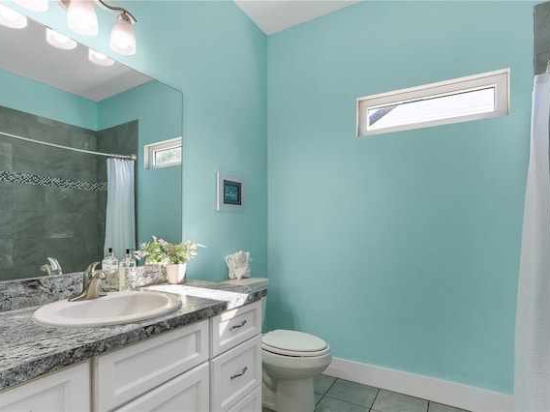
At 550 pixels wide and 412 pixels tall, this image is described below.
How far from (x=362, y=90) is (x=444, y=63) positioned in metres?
0.54

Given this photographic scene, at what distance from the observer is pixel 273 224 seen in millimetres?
2754

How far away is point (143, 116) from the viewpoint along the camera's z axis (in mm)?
1710

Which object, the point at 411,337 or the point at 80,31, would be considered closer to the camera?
the point at 80,31

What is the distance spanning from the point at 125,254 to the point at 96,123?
25.4 inches

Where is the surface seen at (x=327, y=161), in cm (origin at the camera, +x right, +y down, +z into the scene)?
(41, -34, 251)

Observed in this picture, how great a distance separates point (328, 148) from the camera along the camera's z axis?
2509 mm

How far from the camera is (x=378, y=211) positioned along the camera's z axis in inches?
91.0

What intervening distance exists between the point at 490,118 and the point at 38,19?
7.91 feet

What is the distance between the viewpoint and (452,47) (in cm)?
212

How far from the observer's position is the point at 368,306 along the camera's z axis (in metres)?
2.34

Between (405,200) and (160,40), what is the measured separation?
6.08 feet

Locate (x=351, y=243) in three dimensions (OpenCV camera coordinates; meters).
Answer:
(0.57, 0.28, 2.40)

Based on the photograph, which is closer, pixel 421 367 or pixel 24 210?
pixel 24 210

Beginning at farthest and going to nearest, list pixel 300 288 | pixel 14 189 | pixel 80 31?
pixel 300 288 → pixel 80 31 → pixel 14 189

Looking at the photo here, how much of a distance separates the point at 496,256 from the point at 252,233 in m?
1.65

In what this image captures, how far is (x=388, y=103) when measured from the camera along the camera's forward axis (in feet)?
7.74

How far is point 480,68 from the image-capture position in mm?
2037

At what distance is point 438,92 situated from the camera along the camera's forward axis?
7.22ft

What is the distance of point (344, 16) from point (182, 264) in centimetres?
219

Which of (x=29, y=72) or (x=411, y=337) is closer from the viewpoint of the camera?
(x=29, y=72)

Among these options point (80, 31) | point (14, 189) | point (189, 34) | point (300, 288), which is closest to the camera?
point (14, 189)

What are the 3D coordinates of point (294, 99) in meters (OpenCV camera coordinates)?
(0.16, -0.90, 2.68)
